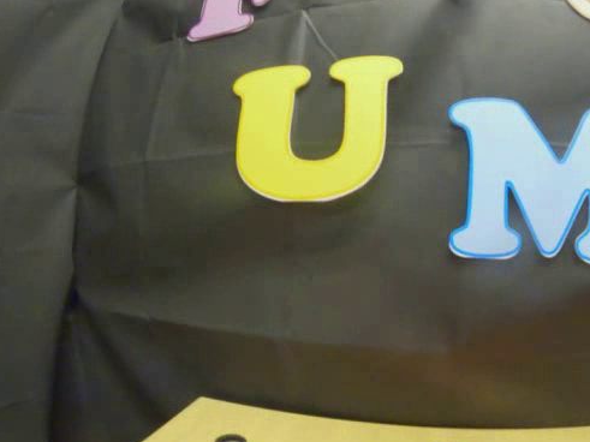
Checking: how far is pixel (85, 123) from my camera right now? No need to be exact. ~23 inches.
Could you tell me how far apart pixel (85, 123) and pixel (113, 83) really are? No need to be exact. ~3 inches.
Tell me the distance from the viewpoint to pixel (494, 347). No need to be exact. ~14 inches.
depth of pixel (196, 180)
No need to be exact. ~20 inches.
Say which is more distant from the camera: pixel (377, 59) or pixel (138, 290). Pixel (138, 290).
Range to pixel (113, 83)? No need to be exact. ~22 inches.
